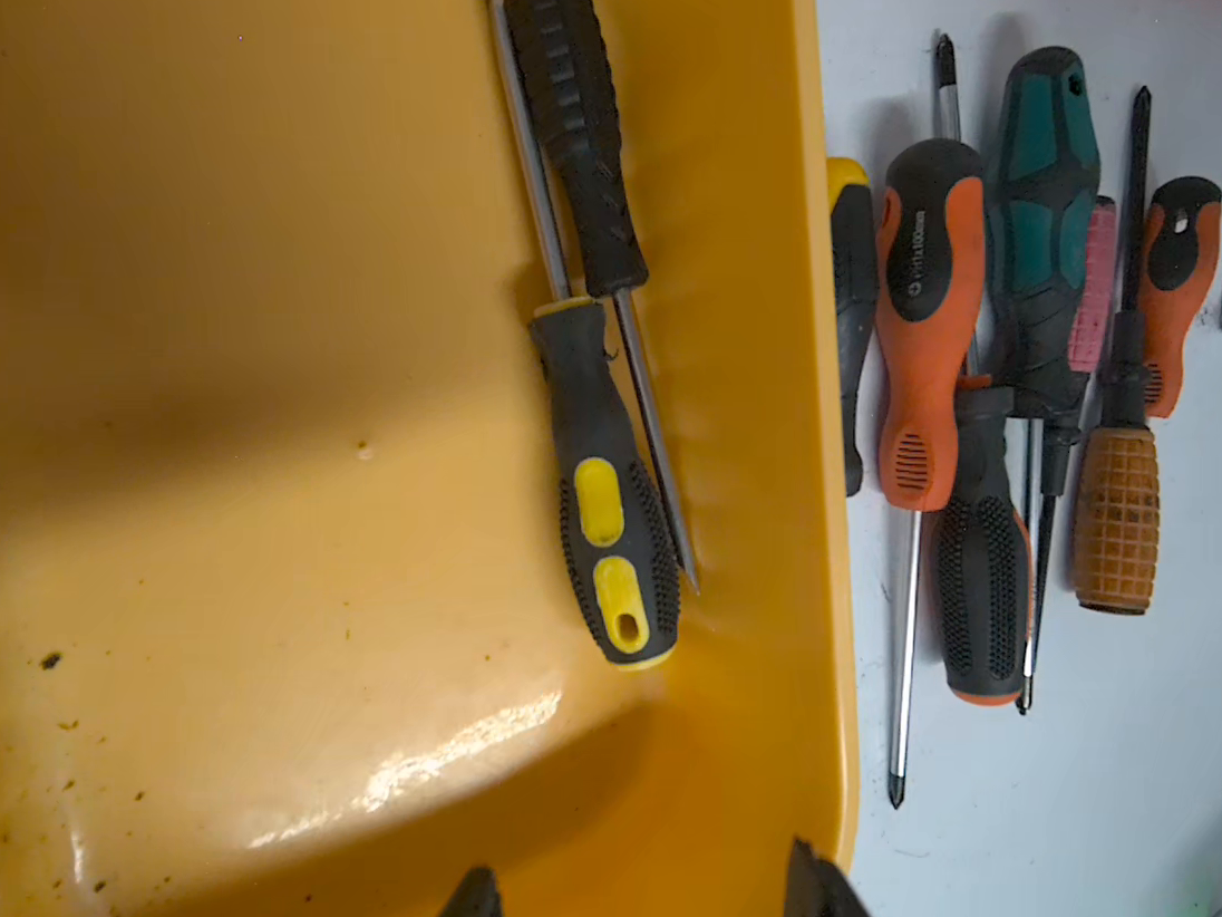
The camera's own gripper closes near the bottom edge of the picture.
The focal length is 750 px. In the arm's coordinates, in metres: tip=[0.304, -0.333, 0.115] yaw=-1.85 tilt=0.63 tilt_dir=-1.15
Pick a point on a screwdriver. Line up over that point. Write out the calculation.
Screwdriver: at (556, 29)
Going straight down, the gripper lands at: (449, 670)
Error right in the picture ≈ 0.020 m
Error up in the picture ≈ 0.134 m
Picture right, in the arm's axes = (cos(yaw), sin(yaw)) = (cos(-1.85), sin(-1.85)) = (-0.276, -0.961)
Picture up, in the arm's axes = (-sin(yaw), cos(yaw)) = (0.961, -0.276)
Move = error right × picture right + error up × picture up = 0.020 × (-0.276, -0.961) + 0.134 × (0.961, -0.276) = (0.123, -0.056) m
Target = tip + move = (0.304, -0.333) + (0.123, -0.056) = (0.427, -0.389) m
Length of the move = √(0.123² + (-0.056)²) = 0.135 m
Lined up already (within 0.02 m)? 0.135 ≥ 0.02, so no
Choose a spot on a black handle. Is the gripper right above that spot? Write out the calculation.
Black handle: at (980, 536)
Going straight down, the gripper lands at: (449, 670)
Error right in the picture ≈ 0.155 m
Error up in the picture ≈ 0.021 m
Picture right, in the arm's axes = (cos(yaw), sin(yaw)) = (cos(-1.85), sin(-1.85)) = (-0.276, -0.961)
Picture up, in the arm's axes = (-sin(yaw), cos(yaw)) = (0.961, -0.276)
Move = error right × picture right + error up × picture up = 0.155 × (-0.276, -0.961) + 0.021 × (0.961, -0.276) = (-0.023, -0.155) m
Target = tip + move = (0.304, -0.333) + (-0.023, -0.155) = (0.281, -0.488) m
Length of the move = √((-0.023)² + (-0.155)²) = 0.157 m
Lined up (within 0.02 m)? 0.157 ≥ 0.02, so no
